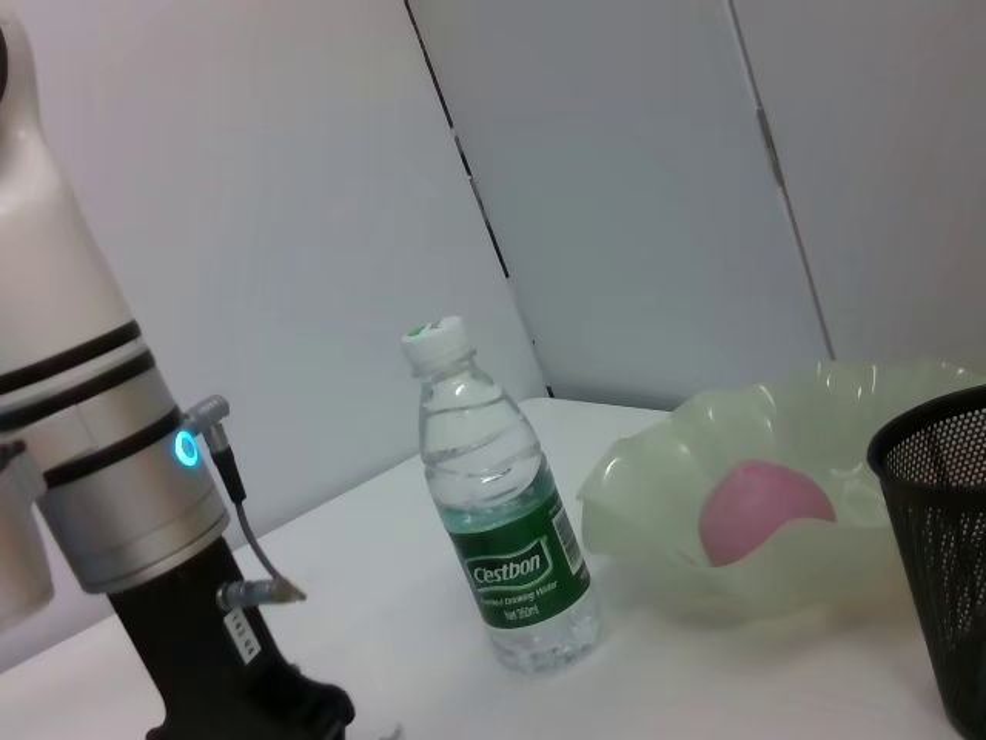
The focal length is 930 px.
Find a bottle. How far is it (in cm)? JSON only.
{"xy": [501, 526], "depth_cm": 44.2}
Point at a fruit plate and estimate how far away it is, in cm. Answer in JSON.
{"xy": [863, 401], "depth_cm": 54.1}
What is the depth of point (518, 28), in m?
0.736
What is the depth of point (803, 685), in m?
0.387
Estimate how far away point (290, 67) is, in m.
0.827
